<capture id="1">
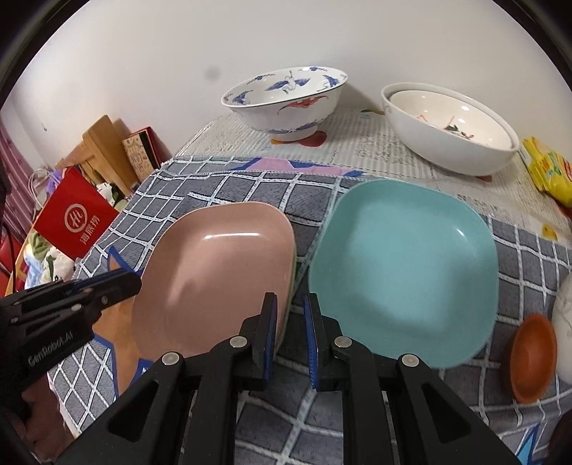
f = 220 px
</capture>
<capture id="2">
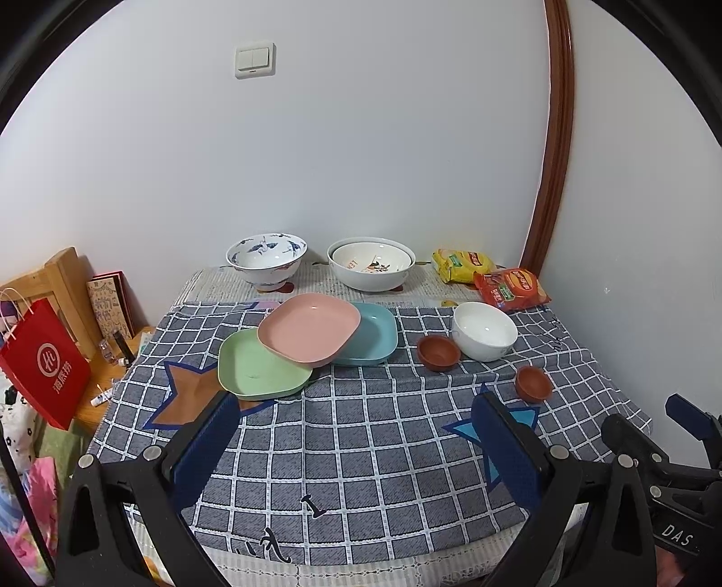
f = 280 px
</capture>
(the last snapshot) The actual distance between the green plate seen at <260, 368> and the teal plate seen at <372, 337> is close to 200 mm.
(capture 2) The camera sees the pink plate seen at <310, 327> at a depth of 448 mm.
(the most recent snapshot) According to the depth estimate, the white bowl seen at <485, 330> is 481 mm from the camera.
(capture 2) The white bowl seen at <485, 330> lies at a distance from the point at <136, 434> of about 604 mm.
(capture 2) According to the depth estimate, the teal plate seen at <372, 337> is 487 mm from the camera.
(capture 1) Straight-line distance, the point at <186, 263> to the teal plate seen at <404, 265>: 191 mm.
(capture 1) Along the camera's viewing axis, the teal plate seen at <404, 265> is 157 mm out.
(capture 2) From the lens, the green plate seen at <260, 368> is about 410 mm away.
